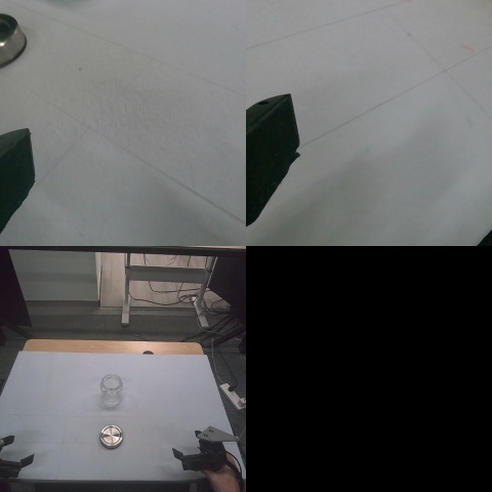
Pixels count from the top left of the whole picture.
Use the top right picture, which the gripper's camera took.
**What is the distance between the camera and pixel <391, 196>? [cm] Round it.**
13

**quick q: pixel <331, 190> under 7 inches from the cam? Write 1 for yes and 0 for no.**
1

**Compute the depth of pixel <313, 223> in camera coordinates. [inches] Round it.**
5

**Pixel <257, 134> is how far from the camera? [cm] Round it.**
7

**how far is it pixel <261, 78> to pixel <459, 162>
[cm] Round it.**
15

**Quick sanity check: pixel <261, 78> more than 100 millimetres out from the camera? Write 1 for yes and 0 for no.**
1

